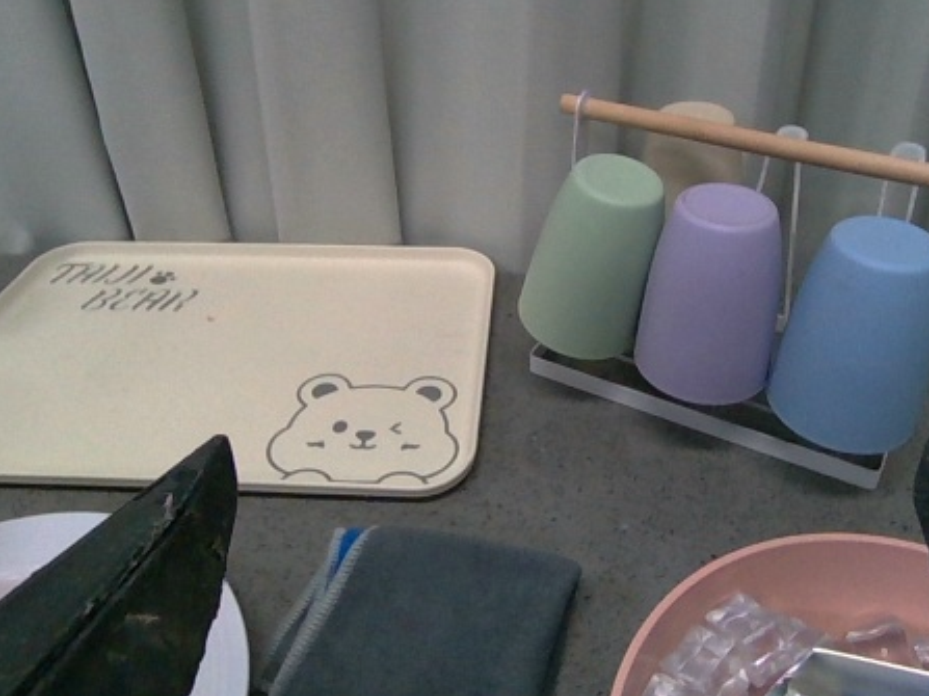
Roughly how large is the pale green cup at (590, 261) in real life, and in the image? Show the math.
Physical size ≈ 12.4 cm
Opposite edges: (567, 356), (617, 156)
Apparent size = √((617 - 567)² + (356 - 156)²) = 206 px
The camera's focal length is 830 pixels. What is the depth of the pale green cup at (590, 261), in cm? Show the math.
Distance = focal length × physical size / apparent size = 830 × 12.4 / 206 = 50.0 cm
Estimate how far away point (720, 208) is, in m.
0.43
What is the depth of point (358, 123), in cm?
62.7
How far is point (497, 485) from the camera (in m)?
0.48
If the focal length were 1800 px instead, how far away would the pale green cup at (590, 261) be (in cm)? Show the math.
Distance = focal length × physical size / apparent size = 1800 × 12.4 / 206 = 108.3 cm
